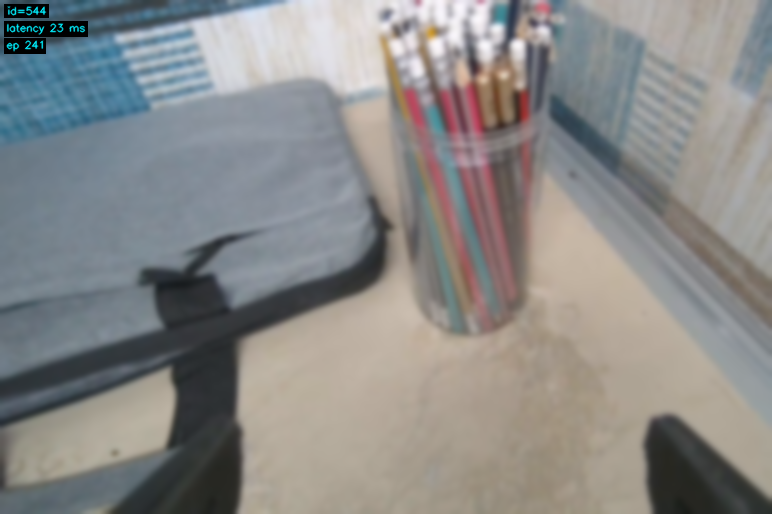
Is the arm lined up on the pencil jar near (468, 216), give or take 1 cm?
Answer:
No
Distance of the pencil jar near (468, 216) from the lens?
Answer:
About 23.4 cm from the camera.
